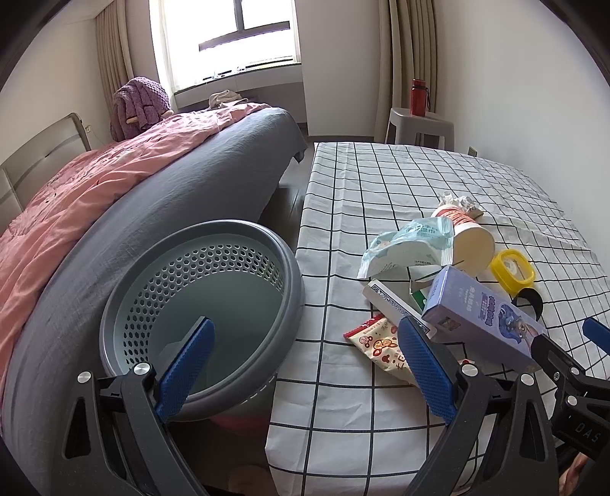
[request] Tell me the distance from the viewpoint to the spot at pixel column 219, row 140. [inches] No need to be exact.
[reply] 24 in or so.
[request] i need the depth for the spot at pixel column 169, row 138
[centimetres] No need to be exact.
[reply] 54 cm.
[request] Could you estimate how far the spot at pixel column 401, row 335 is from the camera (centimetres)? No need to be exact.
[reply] Approximately 11 cm.
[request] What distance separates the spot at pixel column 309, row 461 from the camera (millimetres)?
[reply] About 125 mm from the camera.
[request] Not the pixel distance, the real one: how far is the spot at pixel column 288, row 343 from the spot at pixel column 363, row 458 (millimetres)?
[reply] Estimated: 116 mm.
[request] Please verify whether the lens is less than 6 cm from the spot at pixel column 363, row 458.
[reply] no
